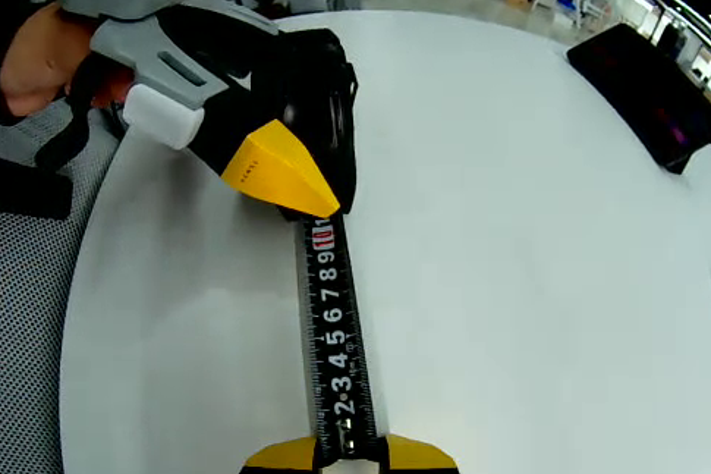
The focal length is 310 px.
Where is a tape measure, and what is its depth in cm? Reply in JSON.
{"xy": [339, 385], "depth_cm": 11.4}
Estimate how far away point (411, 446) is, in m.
0.093
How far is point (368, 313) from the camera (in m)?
0.151
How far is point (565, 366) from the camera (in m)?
0.137
